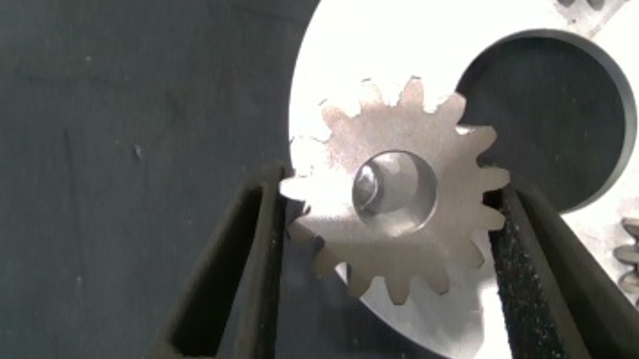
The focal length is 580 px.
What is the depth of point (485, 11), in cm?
15.7
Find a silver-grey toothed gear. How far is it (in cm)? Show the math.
Position in the image: (404, 228)
Edge pixels: (348, 286), (450, 95)
Span in the image = sqrt((450 - 348)**2 + (286 - 95)**2) = 217 px
Actual span ~ 4.0 cm
Depth = focal length * actual span / span in the image = 580 * 4.0 / 217 = 10.7 cm
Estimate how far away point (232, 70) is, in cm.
16.6
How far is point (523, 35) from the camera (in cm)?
16.0
